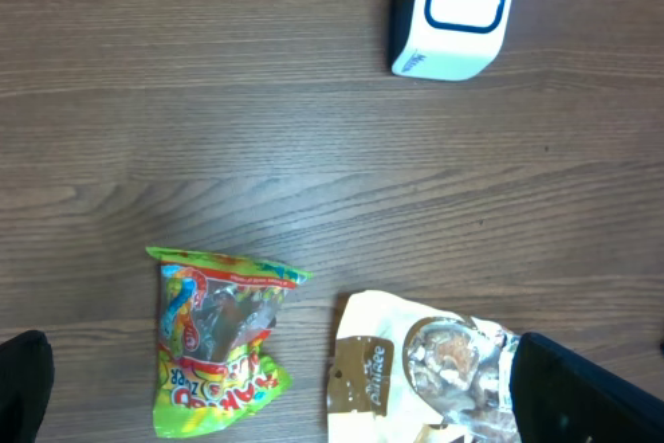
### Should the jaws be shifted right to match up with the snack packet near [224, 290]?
No

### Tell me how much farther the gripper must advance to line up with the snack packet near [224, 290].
9.0 in

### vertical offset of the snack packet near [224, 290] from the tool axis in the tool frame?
6.2 in down

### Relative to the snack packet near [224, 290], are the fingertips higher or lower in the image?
Lower

